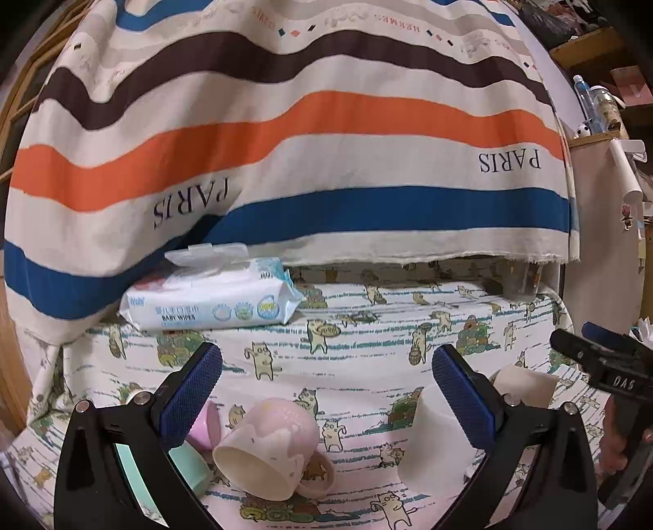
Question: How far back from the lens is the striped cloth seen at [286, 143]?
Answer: 0.28 meters

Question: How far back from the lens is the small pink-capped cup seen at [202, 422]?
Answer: 0.21 meters

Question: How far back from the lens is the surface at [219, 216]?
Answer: 0.32 meters

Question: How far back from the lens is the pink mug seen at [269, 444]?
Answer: 0.17 meters

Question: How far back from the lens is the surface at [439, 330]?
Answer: 0.31 meters

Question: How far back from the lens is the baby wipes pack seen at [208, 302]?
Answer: 0.24 meters

